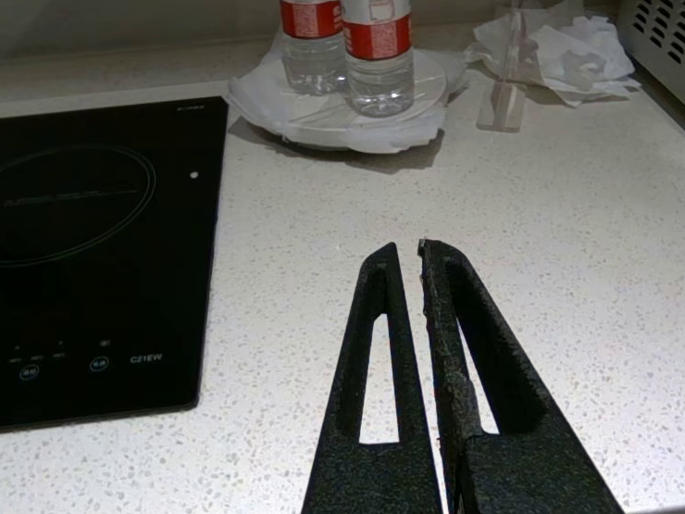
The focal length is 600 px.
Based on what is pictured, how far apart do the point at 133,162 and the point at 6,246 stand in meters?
0.14

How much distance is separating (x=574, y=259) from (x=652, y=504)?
200 mm

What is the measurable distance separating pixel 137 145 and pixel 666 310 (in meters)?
0.51

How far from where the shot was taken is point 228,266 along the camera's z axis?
1.592 ft

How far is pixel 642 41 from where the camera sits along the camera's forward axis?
0.65m

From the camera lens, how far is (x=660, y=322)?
41.1 cm

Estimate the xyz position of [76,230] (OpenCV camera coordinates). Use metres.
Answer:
(-0.228, -0.023, 0.528)

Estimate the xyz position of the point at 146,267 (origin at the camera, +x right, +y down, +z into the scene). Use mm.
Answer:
(-155, 9, 485)

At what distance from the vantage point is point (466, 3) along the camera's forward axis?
733mm

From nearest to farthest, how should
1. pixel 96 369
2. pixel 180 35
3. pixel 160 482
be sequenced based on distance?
1. pixel 160 482
2. pixel 96 369
3. pixel 180 35

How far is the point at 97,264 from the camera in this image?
49.1cm

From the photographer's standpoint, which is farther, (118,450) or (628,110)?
(628,110)

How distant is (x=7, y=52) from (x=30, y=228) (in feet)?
0.99

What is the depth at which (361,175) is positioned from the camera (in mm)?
570

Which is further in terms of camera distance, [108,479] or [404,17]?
[404,17]

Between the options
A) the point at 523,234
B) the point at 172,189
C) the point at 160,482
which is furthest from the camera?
the point at 172,189

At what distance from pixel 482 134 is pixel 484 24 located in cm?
17.2

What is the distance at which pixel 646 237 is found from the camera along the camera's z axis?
1.567 ft

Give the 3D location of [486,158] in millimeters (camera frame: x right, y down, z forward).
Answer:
(140, -94, 579)

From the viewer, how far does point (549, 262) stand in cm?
46.4

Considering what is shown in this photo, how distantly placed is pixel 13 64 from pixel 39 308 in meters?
0.41

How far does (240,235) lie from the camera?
51.3cm

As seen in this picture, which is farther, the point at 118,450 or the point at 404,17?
the point at 404,17
